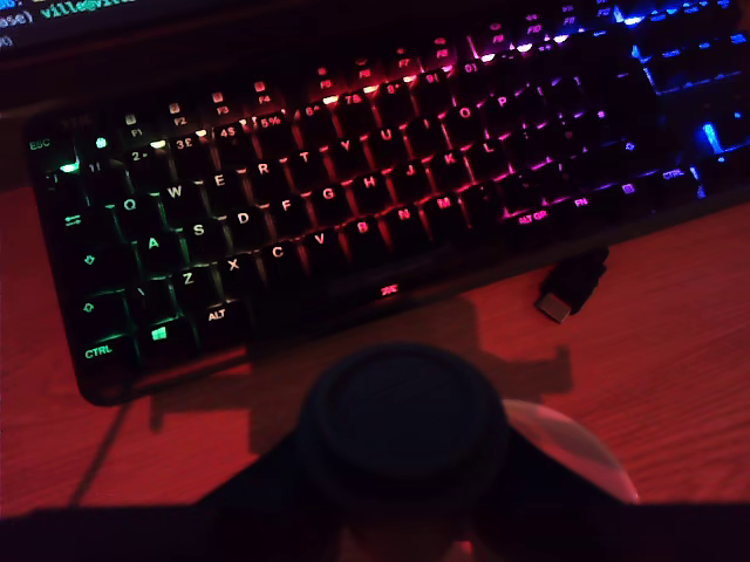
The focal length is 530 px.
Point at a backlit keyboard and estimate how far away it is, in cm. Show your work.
Location: (353, 189)
Edge pixels: (366, 40), (435, 296)
Span in the image = √((435 − 366)² + (296 − 40)²) = 265 px
Real span ≈ 12.4 cm
Depth = focal length × real span ÷ span in the image = 530 × 12.4 ÷ 265 = 24.8 cm
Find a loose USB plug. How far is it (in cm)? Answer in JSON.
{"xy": [573, 287], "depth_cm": 25.2}
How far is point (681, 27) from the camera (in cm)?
26.3
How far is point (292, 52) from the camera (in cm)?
24.4
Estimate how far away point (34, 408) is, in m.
0.230
